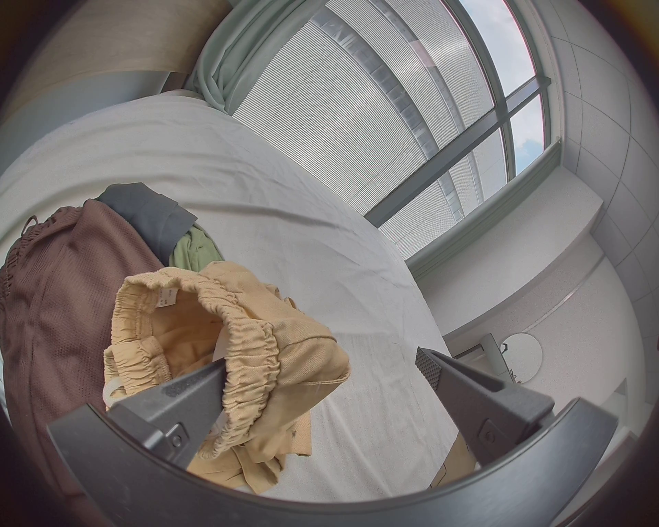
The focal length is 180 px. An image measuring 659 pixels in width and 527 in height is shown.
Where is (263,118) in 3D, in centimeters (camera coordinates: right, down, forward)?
(-36.4, -81.7, 79.3)

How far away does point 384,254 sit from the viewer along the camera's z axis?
1.102 meters

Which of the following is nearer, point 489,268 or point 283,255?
point 283,255

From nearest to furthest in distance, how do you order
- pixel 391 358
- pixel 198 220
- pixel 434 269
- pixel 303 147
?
pixel 198 220 → pixel 391 358 → pixel 303 147 → pixel 434 269

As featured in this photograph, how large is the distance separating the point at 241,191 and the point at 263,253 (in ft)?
0.623

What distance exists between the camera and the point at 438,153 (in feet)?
3.816

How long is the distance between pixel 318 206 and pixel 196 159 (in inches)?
19.40

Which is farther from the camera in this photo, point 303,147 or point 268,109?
point 303,147

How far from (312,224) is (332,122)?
2.573 ft

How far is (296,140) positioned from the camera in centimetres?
94.0

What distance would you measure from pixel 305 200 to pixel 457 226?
1712mm

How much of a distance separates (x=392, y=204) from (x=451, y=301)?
1.340 metres

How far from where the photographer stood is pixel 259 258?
332 millimetres

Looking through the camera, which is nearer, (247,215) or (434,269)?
(247,215)

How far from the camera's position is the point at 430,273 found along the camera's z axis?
204.1 centimetres

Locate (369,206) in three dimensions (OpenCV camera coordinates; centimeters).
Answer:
(35.2, -48.7, 145.8)

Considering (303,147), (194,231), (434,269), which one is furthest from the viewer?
(434,269)

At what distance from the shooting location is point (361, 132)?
975mm

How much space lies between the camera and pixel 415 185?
127.3 cm

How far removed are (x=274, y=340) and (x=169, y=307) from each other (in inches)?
5.87

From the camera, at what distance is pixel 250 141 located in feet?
2.122

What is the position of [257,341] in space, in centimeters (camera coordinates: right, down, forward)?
(-3.5, 3.8, 8.0)

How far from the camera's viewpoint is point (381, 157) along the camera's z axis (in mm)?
1137
